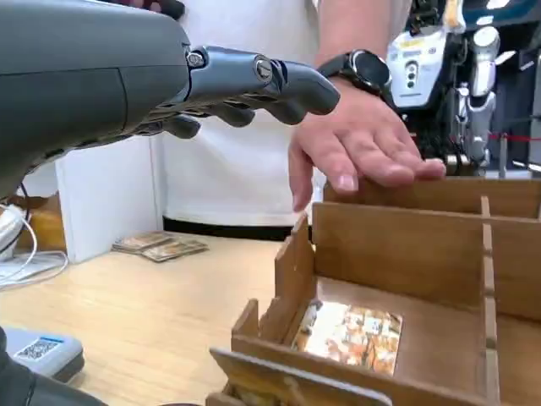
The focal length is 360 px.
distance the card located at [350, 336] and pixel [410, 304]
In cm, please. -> 4.4 centimeters
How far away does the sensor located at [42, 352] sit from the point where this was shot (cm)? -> 22.5 centimeters
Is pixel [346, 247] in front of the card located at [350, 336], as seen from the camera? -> no
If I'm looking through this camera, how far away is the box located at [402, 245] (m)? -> 0.215 meters
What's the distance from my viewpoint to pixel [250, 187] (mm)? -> 598 millimeters
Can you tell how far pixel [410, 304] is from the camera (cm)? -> 21.3 centimeters
